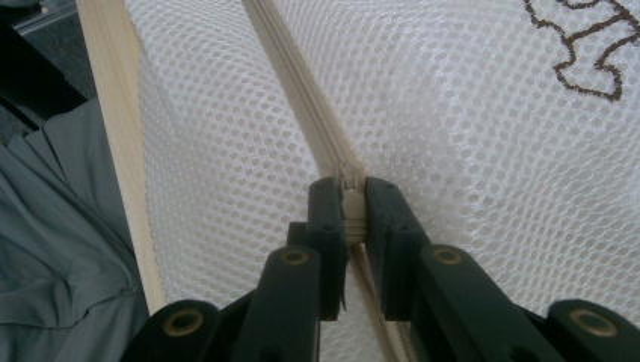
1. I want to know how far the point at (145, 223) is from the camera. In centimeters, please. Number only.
15.7
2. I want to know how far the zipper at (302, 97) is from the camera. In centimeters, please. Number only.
11.3
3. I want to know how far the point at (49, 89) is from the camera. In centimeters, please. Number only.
36.2
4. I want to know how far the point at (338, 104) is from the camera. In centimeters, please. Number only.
11.1
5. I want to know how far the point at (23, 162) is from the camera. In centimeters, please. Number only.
24.2
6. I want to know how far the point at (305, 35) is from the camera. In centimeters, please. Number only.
13.0
